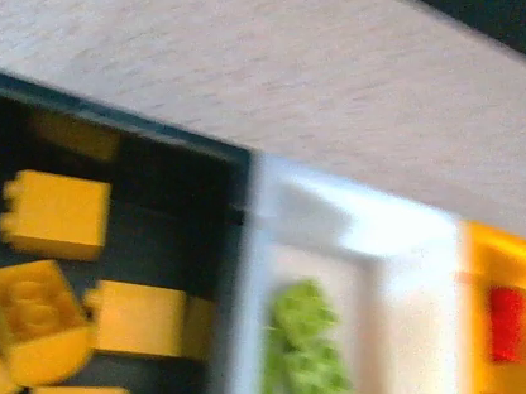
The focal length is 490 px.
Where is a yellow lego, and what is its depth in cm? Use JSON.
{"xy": [56, 217], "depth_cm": 22.5}
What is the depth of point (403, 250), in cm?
29.1
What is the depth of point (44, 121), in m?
0.20
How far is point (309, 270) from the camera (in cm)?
31.0
